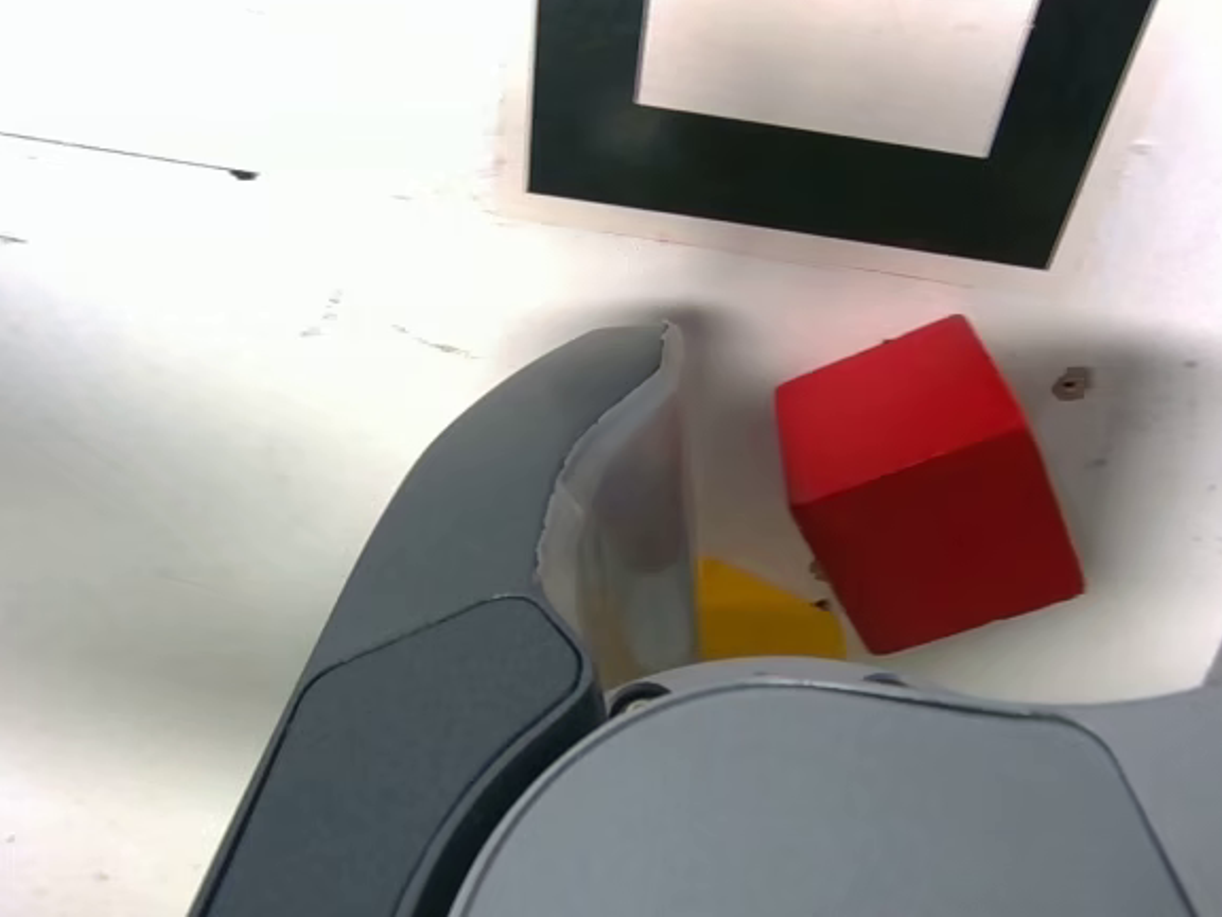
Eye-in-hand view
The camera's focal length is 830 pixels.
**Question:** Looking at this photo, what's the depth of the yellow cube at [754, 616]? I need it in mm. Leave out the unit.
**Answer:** 194

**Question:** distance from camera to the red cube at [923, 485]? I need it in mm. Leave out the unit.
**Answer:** 130

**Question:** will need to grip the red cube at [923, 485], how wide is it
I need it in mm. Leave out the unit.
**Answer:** 39

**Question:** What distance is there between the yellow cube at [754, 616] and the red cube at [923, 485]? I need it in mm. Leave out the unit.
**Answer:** 76

